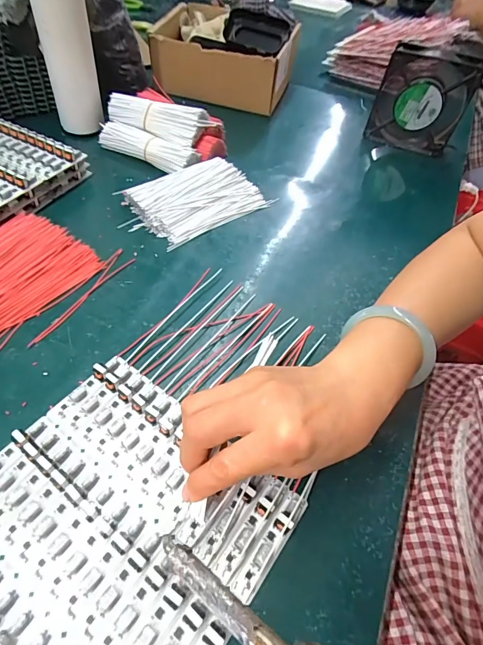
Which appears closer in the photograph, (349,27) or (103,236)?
(103,236)

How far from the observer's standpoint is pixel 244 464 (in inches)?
8.16

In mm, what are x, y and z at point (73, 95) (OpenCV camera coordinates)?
(-243, -325, 524)

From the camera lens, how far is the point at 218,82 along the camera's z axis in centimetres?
62.5

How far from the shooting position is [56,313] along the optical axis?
0.34 m

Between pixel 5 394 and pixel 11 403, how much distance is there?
11mm

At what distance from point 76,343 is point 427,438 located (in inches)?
13.28

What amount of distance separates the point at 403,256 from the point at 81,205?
0.38 m

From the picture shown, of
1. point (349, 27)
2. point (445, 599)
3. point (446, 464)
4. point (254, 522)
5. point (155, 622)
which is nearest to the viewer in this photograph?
point (155, 622)

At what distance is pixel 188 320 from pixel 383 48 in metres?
0.66

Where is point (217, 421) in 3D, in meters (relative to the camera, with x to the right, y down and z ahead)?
(-0.015, 0.058, 0.214)

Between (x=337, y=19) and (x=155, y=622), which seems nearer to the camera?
(x=155, y=622)

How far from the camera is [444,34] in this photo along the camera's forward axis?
683mm

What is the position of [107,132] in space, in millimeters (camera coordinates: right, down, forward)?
(-186, -260, 504)

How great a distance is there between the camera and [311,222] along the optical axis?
47.0 centimetres

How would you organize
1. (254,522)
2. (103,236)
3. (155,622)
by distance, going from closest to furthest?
(155,622) < (254,522) < (103,236)

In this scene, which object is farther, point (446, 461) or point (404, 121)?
point (404, 121)

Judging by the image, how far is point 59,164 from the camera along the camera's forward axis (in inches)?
17.03

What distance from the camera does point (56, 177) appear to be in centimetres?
43.6

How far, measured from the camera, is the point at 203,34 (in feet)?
2.14

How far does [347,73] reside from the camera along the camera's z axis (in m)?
0.75

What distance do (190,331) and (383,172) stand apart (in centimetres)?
46.6

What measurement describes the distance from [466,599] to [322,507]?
123 millimetres
